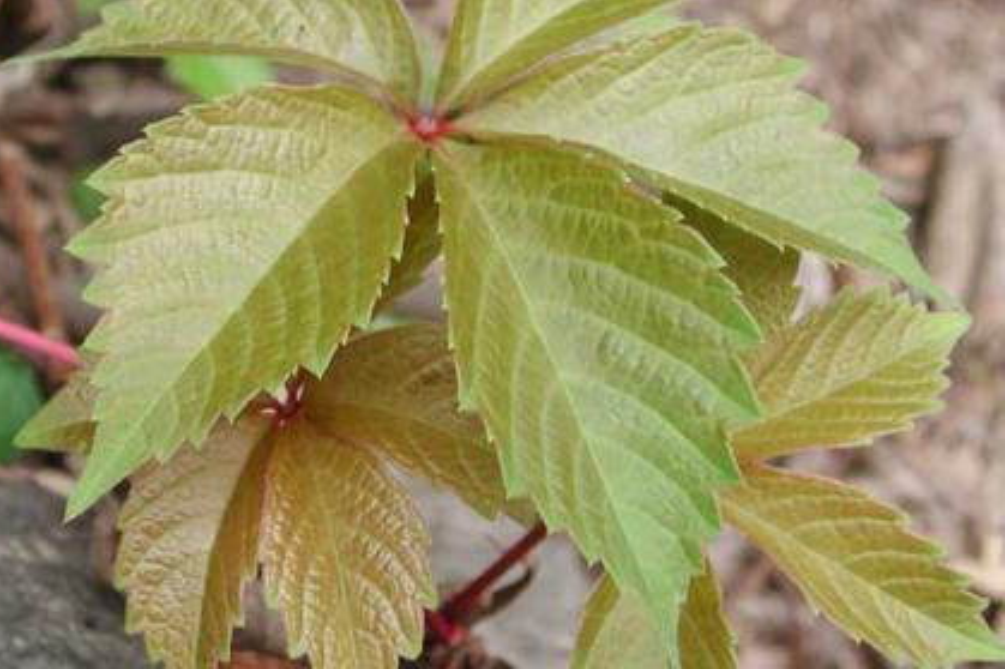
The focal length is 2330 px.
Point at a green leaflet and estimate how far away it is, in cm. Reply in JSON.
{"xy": [596, 356], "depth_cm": 28.8}
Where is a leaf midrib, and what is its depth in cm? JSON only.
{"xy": [548, 356], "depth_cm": 28.7}
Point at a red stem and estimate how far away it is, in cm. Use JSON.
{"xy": [490, 576], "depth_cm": 33.6}
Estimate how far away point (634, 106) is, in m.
0.30
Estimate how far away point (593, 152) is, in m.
0.30
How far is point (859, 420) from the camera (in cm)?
30.7
